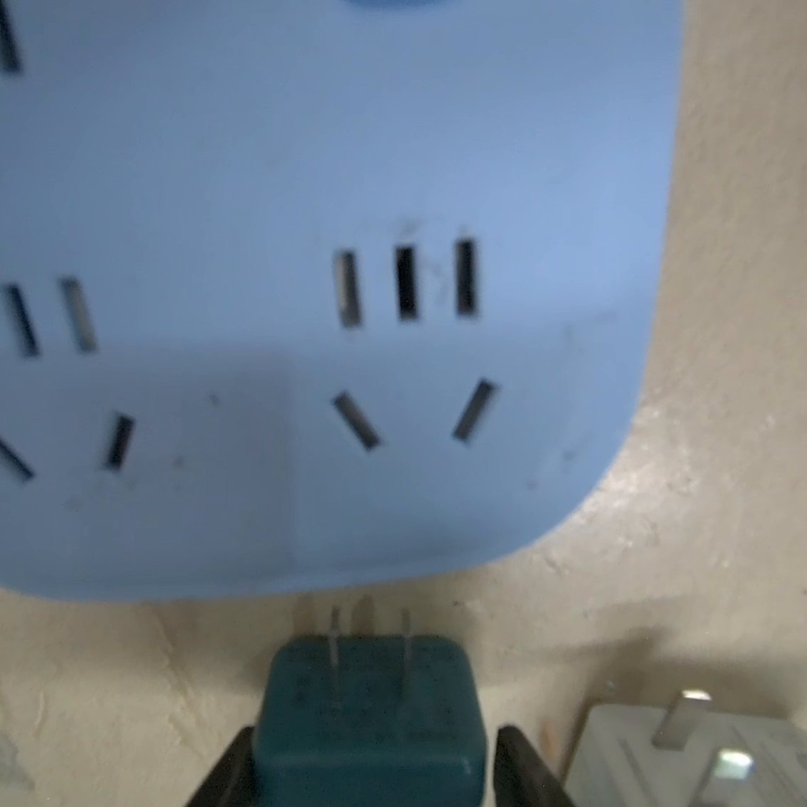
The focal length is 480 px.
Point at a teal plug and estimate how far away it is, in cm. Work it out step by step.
Position in the image: (369, 743)
Edges: (256, 733), (485, 733)
Size in the image = 485 - 256 = 229 px
True size ≈ 4.0 cm
Depth = focal length * true size / size in the image = 480 * 4.0 / 229 = 8.4 cm
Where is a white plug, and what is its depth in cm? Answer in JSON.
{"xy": [689, 781], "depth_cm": 9.8}
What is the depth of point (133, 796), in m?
0.125
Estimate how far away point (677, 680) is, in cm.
10.9
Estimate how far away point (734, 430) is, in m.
0.085
